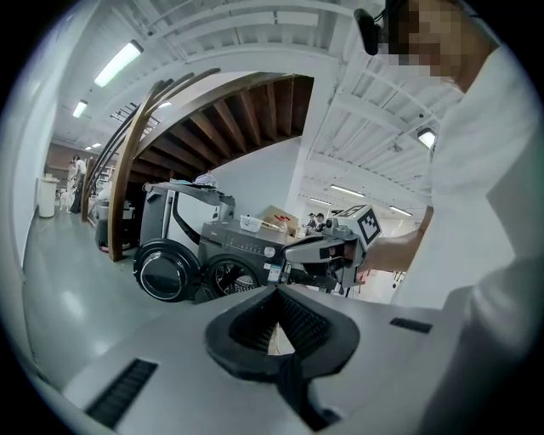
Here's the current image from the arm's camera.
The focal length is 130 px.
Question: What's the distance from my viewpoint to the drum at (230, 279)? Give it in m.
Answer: Close to 1.179 metres.

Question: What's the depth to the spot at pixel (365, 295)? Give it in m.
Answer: Its depth is about 2.112 metres.

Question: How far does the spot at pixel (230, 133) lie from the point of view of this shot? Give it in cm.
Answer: Around 150.0 centimetres.

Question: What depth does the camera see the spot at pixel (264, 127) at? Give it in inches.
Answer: Roughly 64.9 inches.

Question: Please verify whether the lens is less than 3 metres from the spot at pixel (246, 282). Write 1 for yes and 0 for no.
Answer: 1

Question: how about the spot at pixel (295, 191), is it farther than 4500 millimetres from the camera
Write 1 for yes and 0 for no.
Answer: 0

